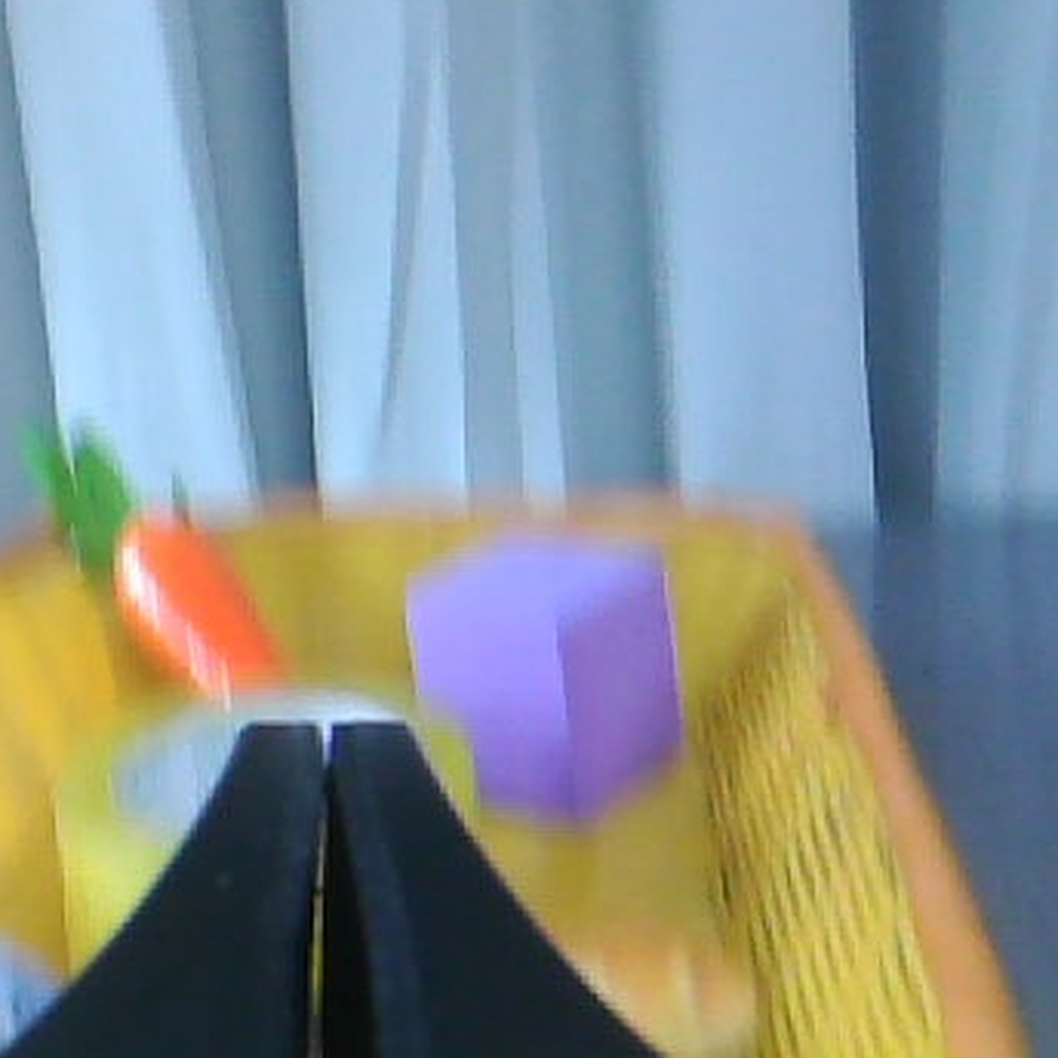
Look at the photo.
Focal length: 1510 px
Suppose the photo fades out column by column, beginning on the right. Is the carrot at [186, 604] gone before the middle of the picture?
No.
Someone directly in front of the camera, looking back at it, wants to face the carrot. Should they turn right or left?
Right.
